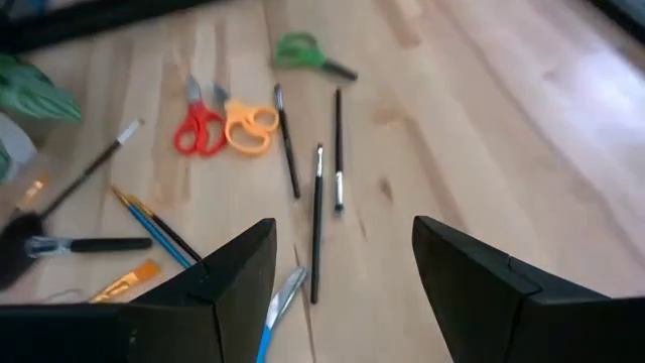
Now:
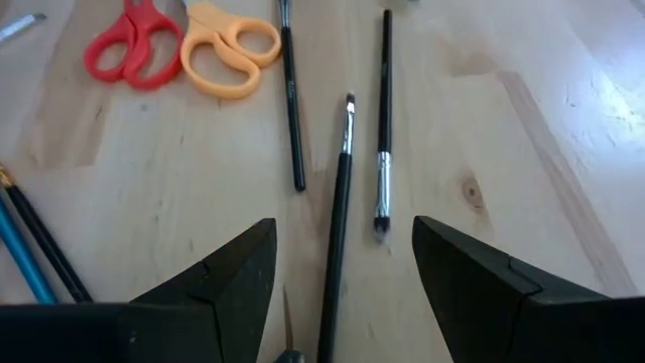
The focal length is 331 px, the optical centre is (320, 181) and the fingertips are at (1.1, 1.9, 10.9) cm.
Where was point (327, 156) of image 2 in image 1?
[309, 178]
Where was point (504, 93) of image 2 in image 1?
[406, 130]
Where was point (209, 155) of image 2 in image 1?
[248, 187]
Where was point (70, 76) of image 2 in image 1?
[166, 153]
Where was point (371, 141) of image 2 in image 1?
[332, 167]
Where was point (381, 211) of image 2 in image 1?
[338, 201]
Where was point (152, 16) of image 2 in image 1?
[205, 113]
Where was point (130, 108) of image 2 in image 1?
[202, 167]
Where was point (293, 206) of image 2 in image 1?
[295, 206]
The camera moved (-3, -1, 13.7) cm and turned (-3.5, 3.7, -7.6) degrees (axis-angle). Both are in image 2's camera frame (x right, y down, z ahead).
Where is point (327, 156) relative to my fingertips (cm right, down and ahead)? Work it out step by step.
In image 1: (309, 178)
Lens distortion: small
Without the rotation = (309, 178) rotated by (3.5, -3.7, 7.6) degrees = (289, 155)
Parallax in x = 289 - 327 = -38 px
Pixels from centre = 289 - 320 = -31 px
Depth = (focal length * move right - pixels from centre * move ahead) / parallax = (331 * (-3) - (-31) * 13.7) / (-38) = (-993 - (-424.7)) / (-38) = -568.3 / (-38) = 15.0 cm
Right of the camera = (x - centre x) * depth / focal length = (327 - 320) * 15.0 / 331 = 0.3 cm
Down from the camera = (y - centre y) * depth / focal length = (156 - 181) * 15.0 / 331 = -1.1 cm
From the fingertips = (right, down, depth) - fingertips = (0.3, -1.1, 15.0) - (1.1, 1.9, 10.9) = (-0.8, -3.0, 4.1) cm
Between the fingers? no
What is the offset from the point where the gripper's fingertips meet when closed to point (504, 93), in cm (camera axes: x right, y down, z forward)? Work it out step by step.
In image 1: (406, 130)
Lens distortion: small
Without the rotation = (406, 130) rotated by (3.5, -3.7, 7.6) degrees = (392, 120)
Parallax in x = 392 - 504 = -112 px
Pixels from centre = 392 - 320 = 72 px
Depth = (focal length * move right - pixels from centre * move ahead) / parallax = (331 * (-3) - 72 * 13.7) / (-112) = (-993 - 986.4) / (-112) = -1979.4 / (-112) = 17.7 cm
Right of the camera = (x - centre x) * depth / focal length = (504 - 320) * 17.7 / 331 = 9.8 cm
Down from the camera = (y - centre y) * depth / focal length = (93 - 181) * 17.7 / 331 = -4.7 cm
From the fingertips = (right, down, depth) - fingertips = (9.8, -4.7, 17.7) - (1.1, 1.9, 10.9) = (8.7, -6.6, 6.8) cm
Between the fingers? no
